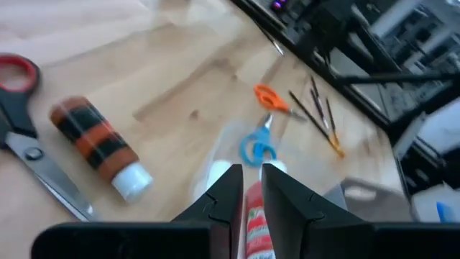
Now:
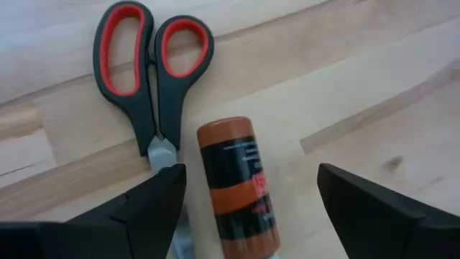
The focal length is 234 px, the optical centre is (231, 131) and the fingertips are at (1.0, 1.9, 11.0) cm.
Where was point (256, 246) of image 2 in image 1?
[118, 157]
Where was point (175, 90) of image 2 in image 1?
[15, 99]
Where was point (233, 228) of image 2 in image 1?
[100, 154]
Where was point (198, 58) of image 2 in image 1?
[29, 79]
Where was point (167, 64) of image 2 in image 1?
[2, 85]
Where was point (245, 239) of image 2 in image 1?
[110, 156]
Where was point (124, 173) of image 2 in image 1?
out of view
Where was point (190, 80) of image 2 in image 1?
[27, 92]
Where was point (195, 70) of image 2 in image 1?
[28, 85]
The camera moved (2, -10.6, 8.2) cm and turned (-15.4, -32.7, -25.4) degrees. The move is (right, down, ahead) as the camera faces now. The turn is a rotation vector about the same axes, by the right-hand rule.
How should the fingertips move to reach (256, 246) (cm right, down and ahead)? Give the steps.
Same point in image 1: (118, 157)
Lens distortion: small
Without the rotation = (118, 157) rotated by (15.4, 32.7, 25.4) degrees = (269, 76)
Disparity in y = 76 - 246 = -170 px
Pixels from centre = 76 - 131 = -55 px
Depth = (focal length × move down - pixels from centre × move ahead) / disparity = (234 × (-10.6) - (-55) × 8.2) / (-170) = (-2480.4 - (-451)) / (-170) = -2029.4 / (-170) = 11.9 cm
Right of the camera = (x - centre x) × depth / focal length = (256 - 231) × 11.9 / 234 = 1.3 cm
Down from the camera = (y - centre y) × depth / focal length = (246 - 131) × 11.9 / 234 = 5.8 cm
Offset = (right, down, depth) - fingertips = (1.3, 5.8, 11.9) - (1.0, 1.9, 11.0) = (0.3, 3.9, 0.9) cm
If I closed now, would that point be between the fingertips? no
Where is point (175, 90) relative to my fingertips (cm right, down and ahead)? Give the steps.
Same point in image 1: (15, 99)
Lens distortion: small
Without the rotation = (15, 99) rotated by (15.4, 32.7, 25.4) degrees = (216, -3)
Disparity in y = -3 - 90 = -93 px
Pixels from centre = -3 - 131 = -134 px
Depth = (focal length × move down - pixels from centre × move ahead) / disparity = (234 × (-10.6) - (-134) × 8.2) / (-93) = (-2480.4 - (-1098.8)) / (-93) = -1381.6 / (-93) = 14.9 cm
Right of the camera = (x - centre x) × depth / focal length = (175 - 231) × 14.9 / 234 = -3.6 cm
Down from the camera = (y - centre y) × depth / focal length = (90 - 131) × 14.9 / 234 = -2.6 cm
Offset = (right, down, depth) - fingertips = (-3.6, -2.6, 14.9) - (1.0, 1.9, 11.0) = (-4.6, -4.5, 3.9) cm
If I closed now, would that point be between the fingertips? no
